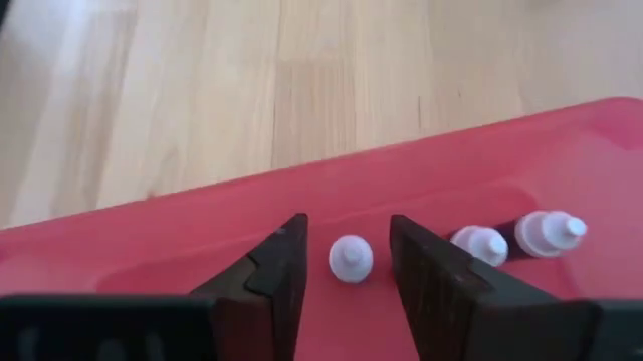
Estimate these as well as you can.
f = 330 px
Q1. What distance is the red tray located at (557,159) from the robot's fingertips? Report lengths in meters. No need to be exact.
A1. 0.11 meters

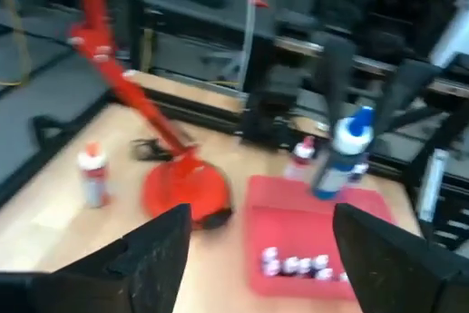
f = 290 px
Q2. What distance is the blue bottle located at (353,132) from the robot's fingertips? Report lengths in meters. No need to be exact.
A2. 0.16 meters

